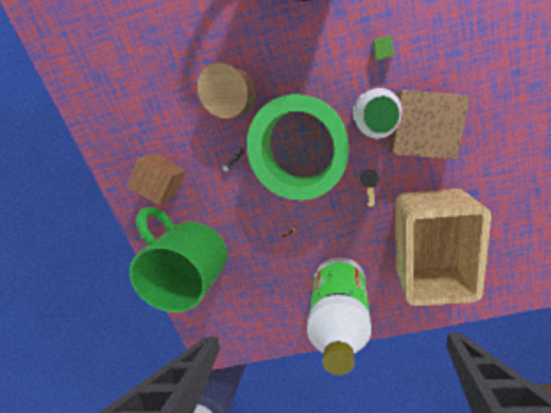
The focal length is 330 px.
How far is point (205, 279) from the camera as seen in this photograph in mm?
388

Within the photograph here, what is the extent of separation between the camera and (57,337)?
1548mm

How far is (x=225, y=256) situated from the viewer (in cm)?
45.2

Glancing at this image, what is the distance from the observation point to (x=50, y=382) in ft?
5.381

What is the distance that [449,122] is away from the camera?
330 millimetres

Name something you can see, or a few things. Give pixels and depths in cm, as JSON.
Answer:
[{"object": "box", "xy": [430, 124], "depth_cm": 33.4}, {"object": "key", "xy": [369, 184], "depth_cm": 39.5}, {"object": "cube", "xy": [384, 48], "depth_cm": 34.2}, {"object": "bin", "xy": [440, 246], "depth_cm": 39.8}, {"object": "cylinder", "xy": [226, 90], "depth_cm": 36.6}, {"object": "bottle", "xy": [339, 313], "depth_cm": 32.0}]

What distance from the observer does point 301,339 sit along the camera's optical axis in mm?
481

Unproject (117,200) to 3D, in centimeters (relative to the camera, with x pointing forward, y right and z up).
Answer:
(46.8, -19.1, 0.3)

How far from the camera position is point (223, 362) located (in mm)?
519

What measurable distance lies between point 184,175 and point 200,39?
147 mm

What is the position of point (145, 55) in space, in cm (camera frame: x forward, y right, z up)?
(41.0, -13.0, 15.5)

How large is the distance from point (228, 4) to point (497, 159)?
332 mm

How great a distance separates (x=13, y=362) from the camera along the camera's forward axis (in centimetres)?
163.6
